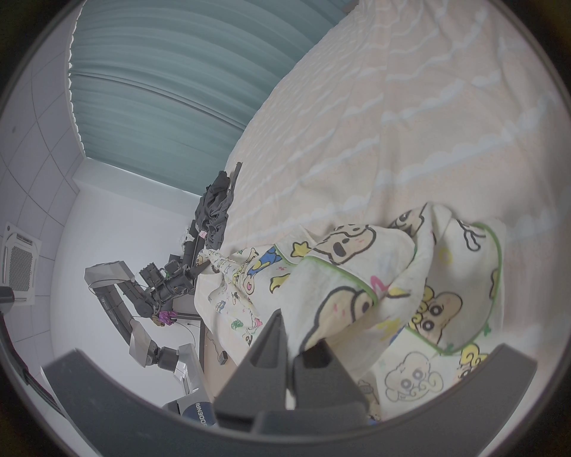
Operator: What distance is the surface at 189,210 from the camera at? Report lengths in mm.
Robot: 2320
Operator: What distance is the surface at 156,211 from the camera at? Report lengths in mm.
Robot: 2015
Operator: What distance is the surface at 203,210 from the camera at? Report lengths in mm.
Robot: 773
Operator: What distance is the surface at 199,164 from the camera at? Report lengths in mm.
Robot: 1855
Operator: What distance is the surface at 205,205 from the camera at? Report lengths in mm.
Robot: 775
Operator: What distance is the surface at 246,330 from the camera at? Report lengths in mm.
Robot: 256
